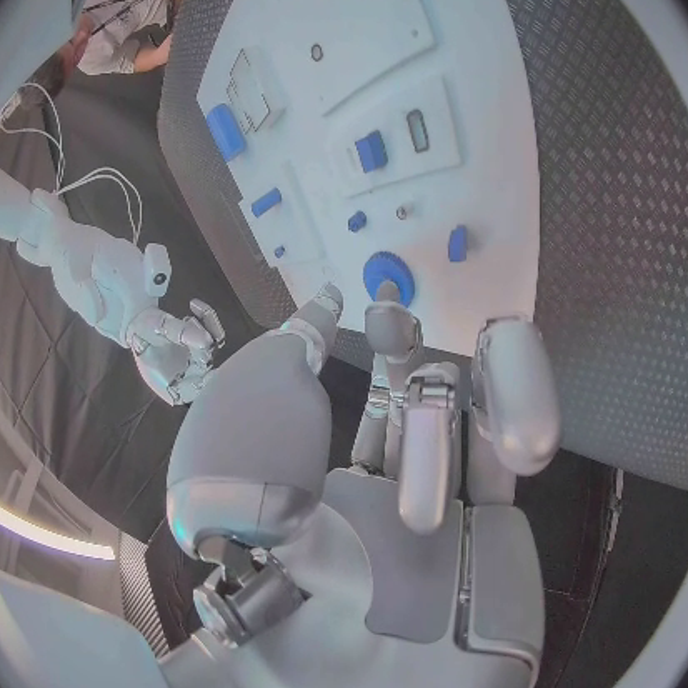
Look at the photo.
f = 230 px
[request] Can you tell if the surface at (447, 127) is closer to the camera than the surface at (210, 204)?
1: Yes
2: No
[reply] 1
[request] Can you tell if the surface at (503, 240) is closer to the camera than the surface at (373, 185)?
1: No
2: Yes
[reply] 2
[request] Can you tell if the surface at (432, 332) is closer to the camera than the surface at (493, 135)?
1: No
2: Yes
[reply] 1
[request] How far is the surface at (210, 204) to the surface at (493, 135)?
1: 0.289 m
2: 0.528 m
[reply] 2
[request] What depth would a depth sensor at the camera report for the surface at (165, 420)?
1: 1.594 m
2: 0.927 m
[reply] 2
